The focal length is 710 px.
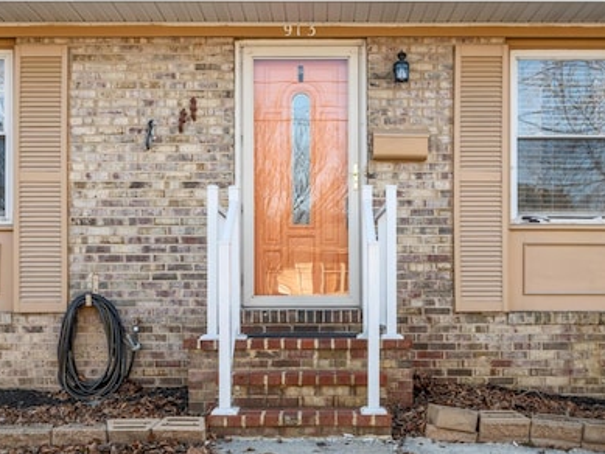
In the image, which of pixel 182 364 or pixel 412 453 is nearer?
pixel 412 453

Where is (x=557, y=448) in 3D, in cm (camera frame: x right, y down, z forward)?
(153, 133, 422)

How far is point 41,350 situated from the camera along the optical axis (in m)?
5.40

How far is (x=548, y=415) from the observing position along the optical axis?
14.8 feet

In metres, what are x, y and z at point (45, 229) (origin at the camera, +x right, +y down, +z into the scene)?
(-1.96, 0.02, 5.41)

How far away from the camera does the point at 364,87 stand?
216 inches

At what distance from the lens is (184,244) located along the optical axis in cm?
544

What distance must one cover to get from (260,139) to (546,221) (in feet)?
7.68

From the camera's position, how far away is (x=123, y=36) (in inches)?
215

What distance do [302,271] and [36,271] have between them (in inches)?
80.5

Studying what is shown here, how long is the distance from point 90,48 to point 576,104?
3.81 m

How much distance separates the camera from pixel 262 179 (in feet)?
18.4

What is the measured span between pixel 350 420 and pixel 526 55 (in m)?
3.20

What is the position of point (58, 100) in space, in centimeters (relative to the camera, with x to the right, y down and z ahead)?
(-187, -97, 543)

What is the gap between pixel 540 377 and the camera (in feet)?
17.7

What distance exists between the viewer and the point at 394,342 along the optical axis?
4.56 m

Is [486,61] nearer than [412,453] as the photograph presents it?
No

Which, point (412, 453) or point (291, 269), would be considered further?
point (291, 269)

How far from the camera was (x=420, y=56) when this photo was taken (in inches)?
216

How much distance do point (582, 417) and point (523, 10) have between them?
9.40 feet

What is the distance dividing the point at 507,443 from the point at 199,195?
283cm
